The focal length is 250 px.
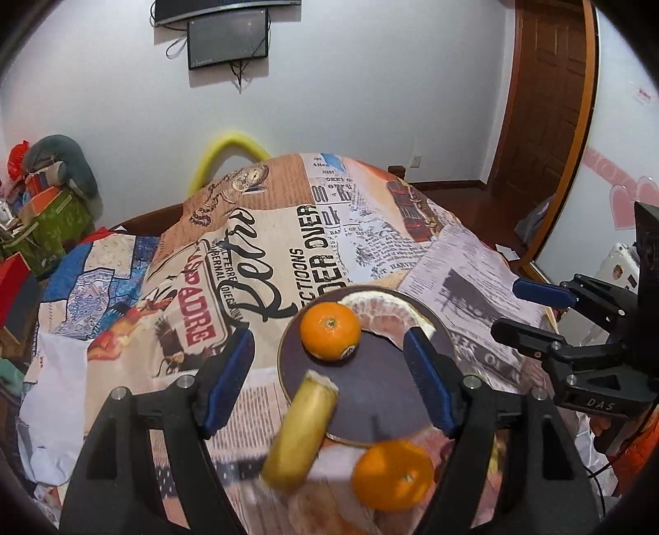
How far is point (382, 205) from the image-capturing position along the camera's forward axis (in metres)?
0.53

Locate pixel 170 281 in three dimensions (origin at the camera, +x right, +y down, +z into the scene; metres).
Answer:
(-0.267, 0.026, 0.363)

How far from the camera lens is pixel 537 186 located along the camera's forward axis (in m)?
1.44

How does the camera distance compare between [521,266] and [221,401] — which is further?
[521,266]

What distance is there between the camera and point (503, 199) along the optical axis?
180.9cm

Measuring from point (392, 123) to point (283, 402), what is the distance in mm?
1666

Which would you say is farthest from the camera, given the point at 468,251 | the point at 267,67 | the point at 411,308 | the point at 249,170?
the point at 267,67

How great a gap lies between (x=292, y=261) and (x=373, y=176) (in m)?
0.37

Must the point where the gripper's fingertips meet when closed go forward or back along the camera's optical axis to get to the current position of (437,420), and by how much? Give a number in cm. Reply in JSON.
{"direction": "back", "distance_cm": 6.6}

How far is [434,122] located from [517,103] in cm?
84.7

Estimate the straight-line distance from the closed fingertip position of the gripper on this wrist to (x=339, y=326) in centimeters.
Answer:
11.7

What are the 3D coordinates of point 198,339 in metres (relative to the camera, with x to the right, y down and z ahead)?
(-0.156, 0.087, 0.261)

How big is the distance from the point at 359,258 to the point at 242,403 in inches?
11.00

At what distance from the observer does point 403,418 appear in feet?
0.69

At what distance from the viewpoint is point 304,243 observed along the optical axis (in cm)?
43.5

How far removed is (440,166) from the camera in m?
1.79

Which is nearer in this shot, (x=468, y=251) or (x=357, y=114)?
(x=468, y=251)

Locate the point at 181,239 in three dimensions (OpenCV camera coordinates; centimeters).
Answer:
(-33.1, -5.8, 49.1)

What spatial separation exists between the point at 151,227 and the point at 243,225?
0.55m

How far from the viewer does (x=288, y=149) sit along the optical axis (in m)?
1.34

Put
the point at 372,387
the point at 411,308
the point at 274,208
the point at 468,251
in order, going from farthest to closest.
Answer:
the point at 274,208, the point at 468,251, the point at 411,308, the point at 372,387

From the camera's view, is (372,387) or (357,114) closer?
(372,387)

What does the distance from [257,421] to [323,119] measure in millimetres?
1468

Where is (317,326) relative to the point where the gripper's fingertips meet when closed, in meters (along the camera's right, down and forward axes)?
(-0.012, 0.026, 0.114)

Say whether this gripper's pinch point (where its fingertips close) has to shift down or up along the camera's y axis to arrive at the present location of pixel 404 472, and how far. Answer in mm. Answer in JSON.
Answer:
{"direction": "down", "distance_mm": 117}

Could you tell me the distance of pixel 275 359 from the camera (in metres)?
0.26

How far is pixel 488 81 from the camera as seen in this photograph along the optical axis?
1.33 meters
